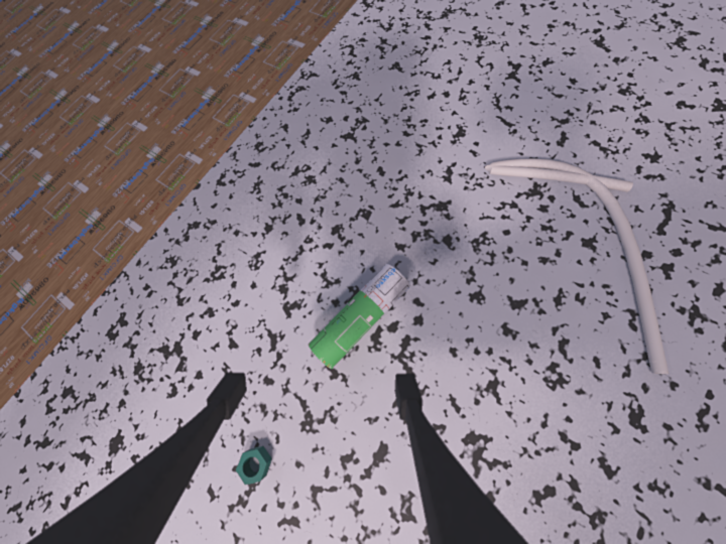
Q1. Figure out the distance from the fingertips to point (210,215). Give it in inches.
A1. 6.9 inches

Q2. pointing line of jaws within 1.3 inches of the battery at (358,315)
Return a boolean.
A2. True

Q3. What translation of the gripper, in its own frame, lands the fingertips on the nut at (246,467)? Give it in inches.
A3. 2.0 inches to the left / 3.0 inches down / 1.1 inches forward

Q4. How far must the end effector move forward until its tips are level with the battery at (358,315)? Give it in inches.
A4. 2.0 inches

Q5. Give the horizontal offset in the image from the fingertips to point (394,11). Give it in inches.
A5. 2.0 inches to the right

